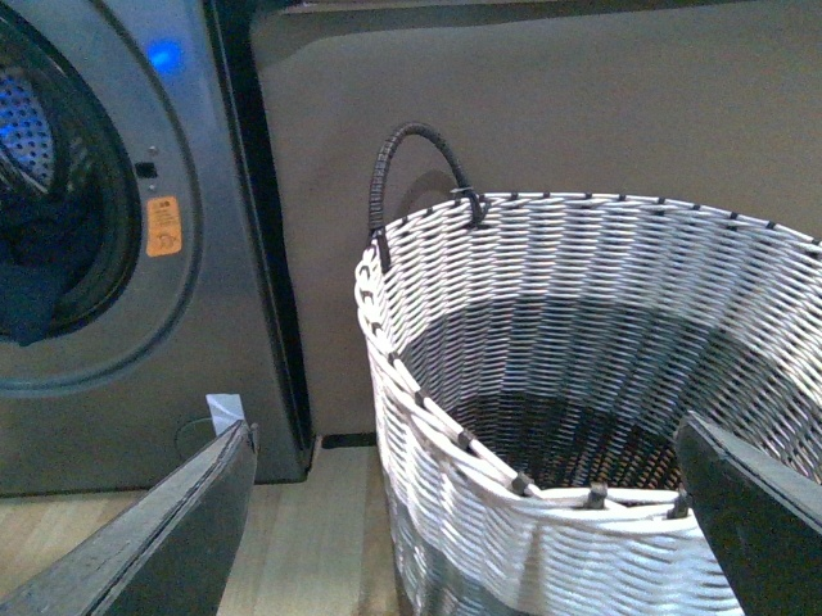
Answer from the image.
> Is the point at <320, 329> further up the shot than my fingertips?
yes
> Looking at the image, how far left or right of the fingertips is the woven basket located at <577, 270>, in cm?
right by 13.7 centimetres
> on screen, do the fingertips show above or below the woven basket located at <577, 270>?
below
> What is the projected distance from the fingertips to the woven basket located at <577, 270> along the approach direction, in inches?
13.1 inches
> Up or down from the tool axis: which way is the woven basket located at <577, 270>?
down
